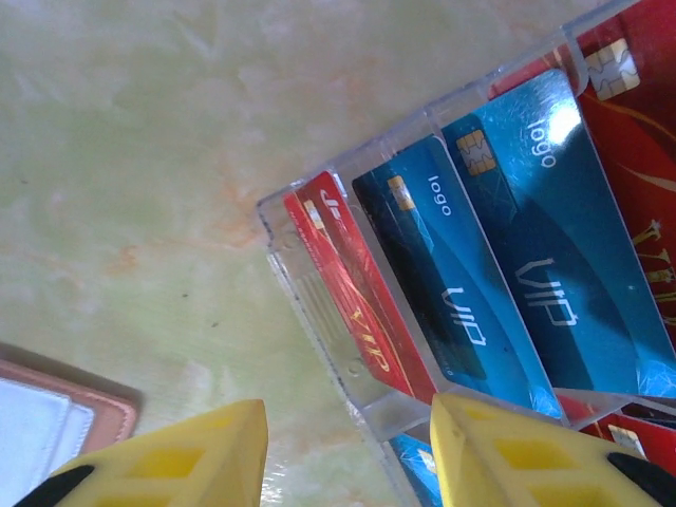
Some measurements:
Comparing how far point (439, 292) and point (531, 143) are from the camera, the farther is point (439, 292).
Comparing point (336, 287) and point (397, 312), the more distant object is point (336, 287).
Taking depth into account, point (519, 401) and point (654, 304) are 4.9 cm apart.
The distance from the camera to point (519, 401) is 12.5 cm.
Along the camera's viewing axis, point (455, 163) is 11.5 cm out.
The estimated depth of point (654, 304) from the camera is 9.5 cm.
